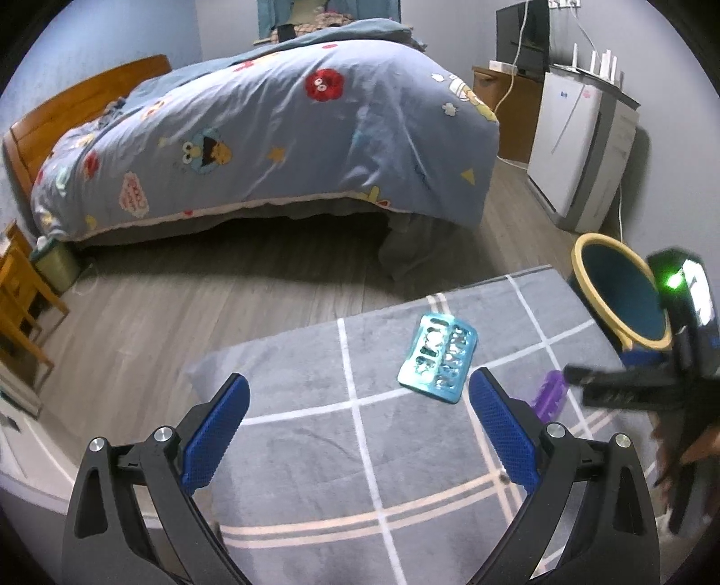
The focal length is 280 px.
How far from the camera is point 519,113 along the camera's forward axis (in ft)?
3.286

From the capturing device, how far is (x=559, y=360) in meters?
0.272

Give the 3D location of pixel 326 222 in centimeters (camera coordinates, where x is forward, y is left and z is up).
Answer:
(84.9, 10.7, 23.7)

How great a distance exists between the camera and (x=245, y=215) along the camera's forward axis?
66.3 cm

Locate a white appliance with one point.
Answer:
(581,149)

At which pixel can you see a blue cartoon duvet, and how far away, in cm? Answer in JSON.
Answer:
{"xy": [279, 135], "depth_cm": 48.0}

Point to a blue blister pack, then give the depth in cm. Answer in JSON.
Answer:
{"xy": [438, 358], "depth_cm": 28.3}

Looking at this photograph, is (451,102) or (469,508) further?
(451,102)

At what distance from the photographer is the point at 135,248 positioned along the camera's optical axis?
860mm

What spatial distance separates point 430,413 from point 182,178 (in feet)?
2.425

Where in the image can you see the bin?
(599, 288)

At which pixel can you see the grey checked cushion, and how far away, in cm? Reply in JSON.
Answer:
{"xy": [315, 428], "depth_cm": 25.0}

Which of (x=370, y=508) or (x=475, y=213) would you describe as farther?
(x=475, y=213)

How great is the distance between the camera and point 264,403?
0.872 feet

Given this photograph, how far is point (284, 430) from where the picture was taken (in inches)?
9.75

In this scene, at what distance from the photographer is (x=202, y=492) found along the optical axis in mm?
370

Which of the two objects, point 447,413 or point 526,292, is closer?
point 447,413

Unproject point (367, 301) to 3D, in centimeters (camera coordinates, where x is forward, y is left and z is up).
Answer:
(64.2, -1.8, -1.1)

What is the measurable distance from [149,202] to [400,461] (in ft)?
2.868

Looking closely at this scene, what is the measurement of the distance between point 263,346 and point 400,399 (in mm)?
168

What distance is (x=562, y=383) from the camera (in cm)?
22.8

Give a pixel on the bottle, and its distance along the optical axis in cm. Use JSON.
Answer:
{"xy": [550, 393], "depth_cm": 22.5}

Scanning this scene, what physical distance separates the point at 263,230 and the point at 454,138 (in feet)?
2.106
